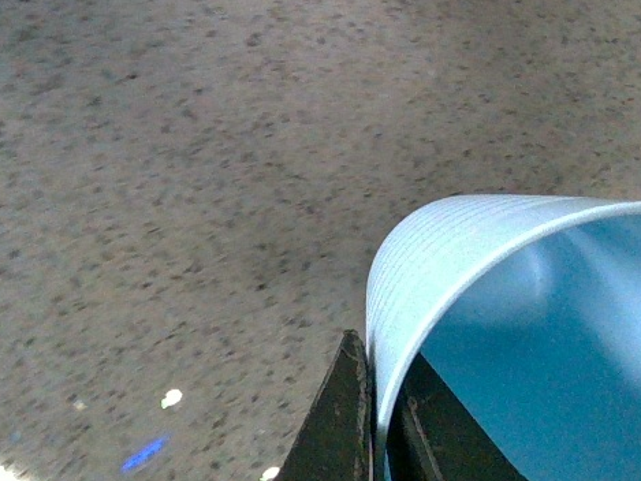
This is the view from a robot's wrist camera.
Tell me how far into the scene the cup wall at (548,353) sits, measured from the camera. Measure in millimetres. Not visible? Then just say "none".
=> 146 mm
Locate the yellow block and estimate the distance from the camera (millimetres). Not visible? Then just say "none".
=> none
